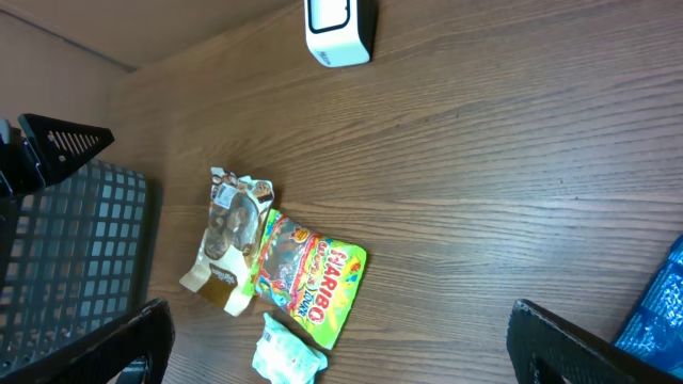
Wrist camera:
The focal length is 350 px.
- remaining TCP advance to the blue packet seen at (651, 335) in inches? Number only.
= 5.4
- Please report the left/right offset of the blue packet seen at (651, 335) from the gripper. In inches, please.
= right 10.1
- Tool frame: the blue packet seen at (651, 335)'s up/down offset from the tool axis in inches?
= down 6.1
